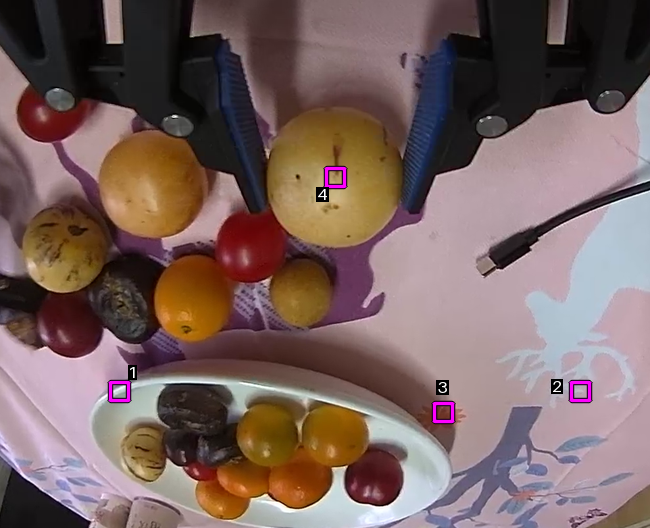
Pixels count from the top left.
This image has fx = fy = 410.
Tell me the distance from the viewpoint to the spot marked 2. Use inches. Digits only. 8.6
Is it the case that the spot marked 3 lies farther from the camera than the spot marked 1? Yes.
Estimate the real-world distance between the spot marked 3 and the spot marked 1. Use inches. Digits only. 7.7
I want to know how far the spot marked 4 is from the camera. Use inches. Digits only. 4.1
